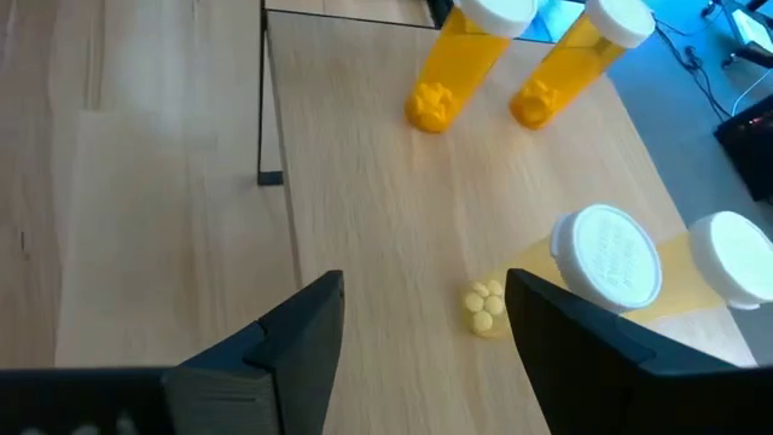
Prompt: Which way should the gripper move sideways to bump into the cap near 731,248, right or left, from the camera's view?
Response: Right.

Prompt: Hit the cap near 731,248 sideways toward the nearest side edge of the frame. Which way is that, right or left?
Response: Right.

